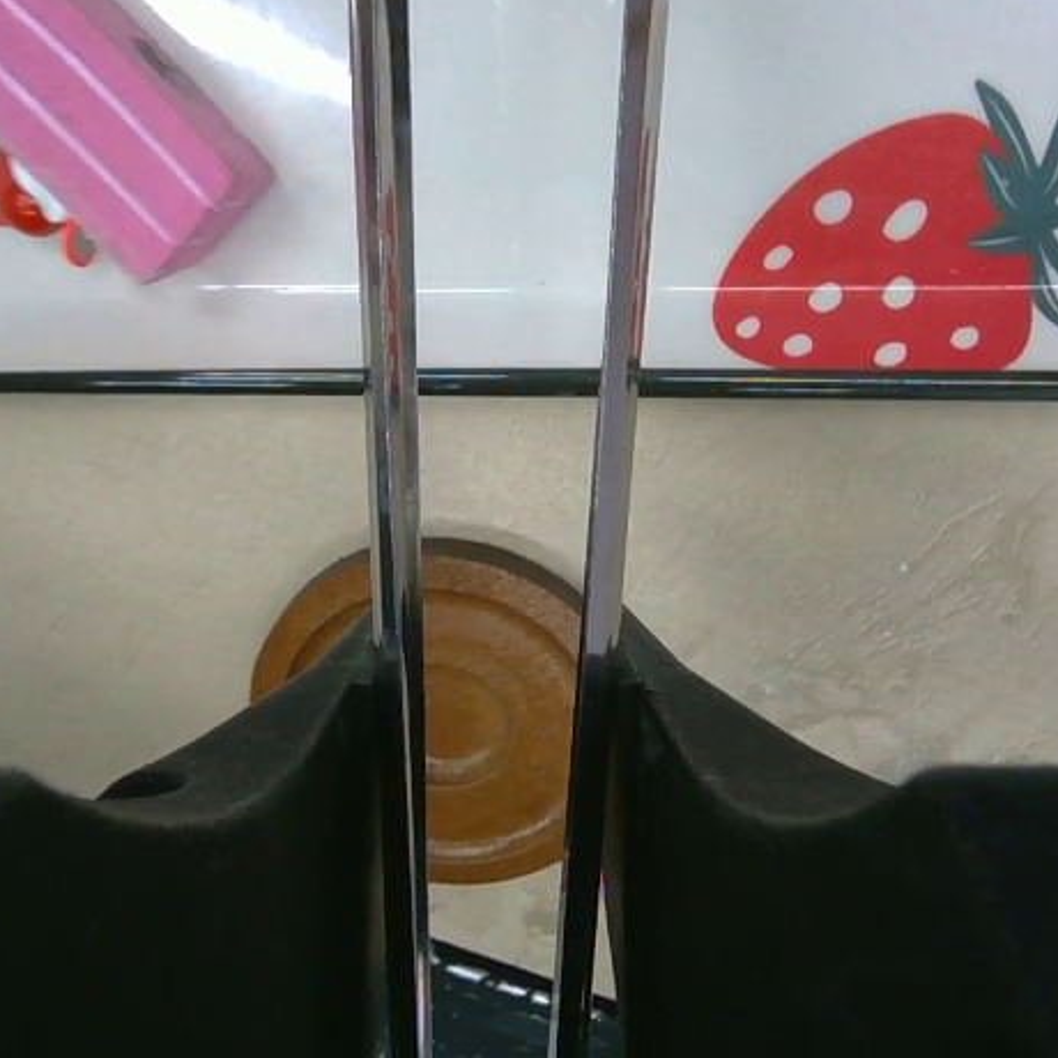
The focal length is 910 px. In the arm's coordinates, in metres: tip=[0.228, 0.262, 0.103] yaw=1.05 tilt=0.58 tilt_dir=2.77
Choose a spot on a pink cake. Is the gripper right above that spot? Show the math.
Pink cake: pixel (21, 35)
Spot straight below the gripper: (536, 468)
Offset right in the picture ≈ -0.099 m
Offset up in the picture ≈ 0.099 m
Picture right, in the arm's axes = (cos(yaw), sin(yaw)) = (cos(1.05), sin(1.05)) = (0.498, 0.867)
Picture up, in the arm's axes = (-sin(yaw), cos(yaw)) = (-0.867, 0.498)
Move = offset right × picture right + offset up × picture up = -0.099 × (0.498, 0.867) + 0.099 × (-0.867, 0.498) = (-0.135, -0.037) m
Goal = tip + move = (0.228, 0.262) + (-0.135, -0.037) = (0.093, 0.225) m
Distance to move = √((-0.135)² + (-0.037)²) = 0.140 m
Lined up (within 0.02 m)? 0.140 ≥ 0.02, so no
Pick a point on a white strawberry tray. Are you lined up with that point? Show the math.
White strawberry tray: pixel (941, 173)
Spot straight below the gripper: (536, 468)
Offset right in the picture ≈ 0.090 m
Offset up in the picture ≈ 0.071 m
Picture right, in the arm's axes = (cos(yaw), sin(yaw)) = (cos(1.05), sin(1.05)) = (0.498, 0.867)
Picture up, in the arm's axes = (-sin(yaw), cos(yaw)) = (-0.867, 0.498)
Move = offset right × picture right + offset up × picture up = 0.090 × (0.498, 0.867) + 0.071 × (-0.867, 0.498) = (-0.017, 0.113) m
Goal = tip + move = (0.228, 0.262) + (-0.017, 0.113) = (0.211, 0.375) m
Distance to move = √((-0.017)² + 0.113²) = 0.114 m
Lined up (within 0.02 m)? 0.114 ≥ 0.02, so no
